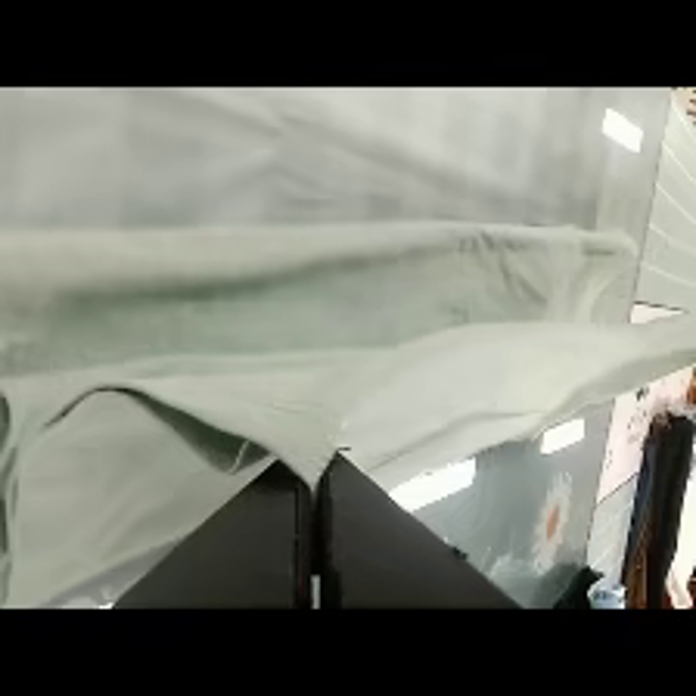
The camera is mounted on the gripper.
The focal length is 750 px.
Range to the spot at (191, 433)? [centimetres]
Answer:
Depth: 31.4 cm.
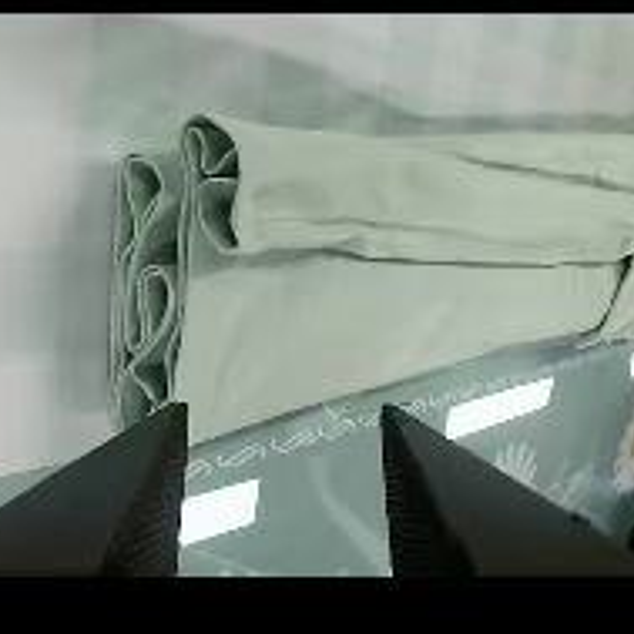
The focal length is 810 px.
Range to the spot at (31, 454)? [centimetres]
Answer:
Depth: 27.9 cm.
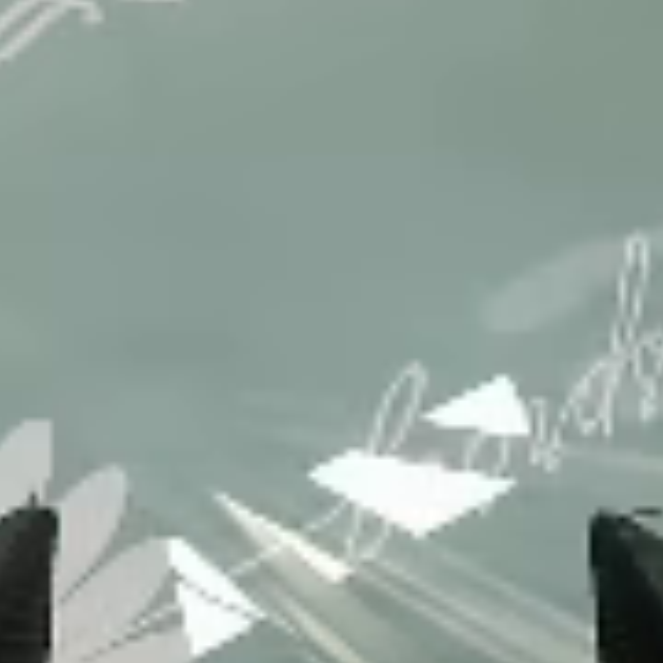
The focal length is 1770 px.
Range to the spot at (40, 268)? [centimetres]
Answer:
Depth: 30.6 cm.
